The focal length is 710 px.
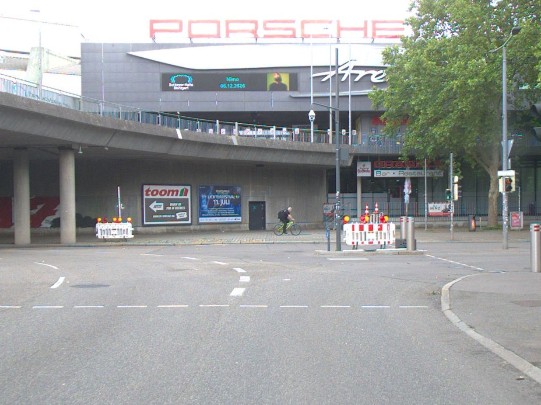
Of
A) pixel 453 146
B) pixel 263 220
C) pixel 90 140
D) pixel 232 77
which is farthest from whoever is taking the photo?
pixel 232 77

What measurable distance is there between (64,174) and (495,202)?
27.9m

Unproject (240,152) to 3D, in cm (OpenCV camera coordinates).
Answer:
(-199, -329, 4862)

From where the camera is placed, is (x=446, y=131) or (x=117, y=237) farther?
(x=446, y=131)

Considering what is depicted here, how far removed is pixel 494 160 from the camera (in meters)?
47.7

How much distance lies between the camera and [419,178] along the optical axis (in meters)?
58.7

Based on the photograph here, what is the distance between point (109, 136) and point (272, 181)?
17580 millimetres

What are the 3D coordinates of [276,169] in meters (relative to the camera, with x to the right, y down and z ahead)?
(0.51, -2.44, 55.52)

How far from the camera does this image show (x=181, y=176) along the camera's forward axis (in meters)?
50.9

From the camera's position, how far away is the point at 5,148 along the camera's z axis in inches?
1610

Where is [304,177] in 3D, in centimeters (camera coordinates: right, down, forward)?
(275, -194, 5708)

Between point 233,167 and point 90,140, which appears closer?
point 90,140

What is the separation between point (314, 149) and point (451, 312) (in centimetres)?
4029

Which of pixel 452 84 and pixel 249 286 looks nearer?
pixel 249 286

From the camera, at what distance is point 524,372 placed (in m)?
6.96

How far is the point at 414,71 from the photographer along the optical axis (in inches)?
1737

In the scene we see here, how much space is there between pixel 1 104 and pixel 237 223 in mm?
23990

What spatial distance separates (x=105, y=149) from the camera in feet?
135

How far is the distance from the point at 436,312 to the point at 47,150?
113 ft

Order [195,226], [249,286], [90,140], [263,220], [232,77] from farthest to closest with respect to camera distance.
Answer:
[232,77]
[263,220]
[195,226]
[90,140]
[249,286]

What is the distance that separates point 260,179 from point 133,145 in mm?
14263

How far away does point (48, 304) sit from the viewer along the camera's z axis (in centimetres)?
1256

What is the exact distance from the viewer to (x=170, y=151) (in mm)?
44989
